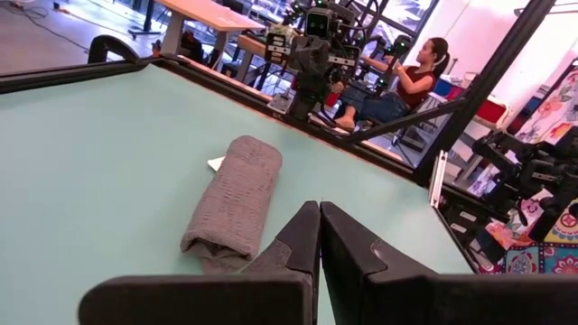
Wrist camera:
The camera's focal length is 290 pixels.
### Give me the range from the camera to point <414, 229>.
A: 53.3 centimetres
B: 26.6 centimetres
A

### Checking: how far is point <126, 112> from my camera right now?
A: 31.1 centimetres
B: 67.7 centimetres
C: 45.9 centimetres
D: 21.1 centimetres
C

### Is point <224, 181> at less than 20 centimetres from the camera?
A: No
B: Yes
A

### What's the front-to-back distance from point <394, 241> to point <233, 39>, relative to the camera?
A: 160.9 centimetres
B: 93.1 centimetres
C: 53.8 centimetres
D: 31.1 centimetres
A

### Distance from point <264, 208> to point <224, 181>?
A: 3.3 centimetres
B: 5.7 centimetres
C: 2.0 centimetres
B

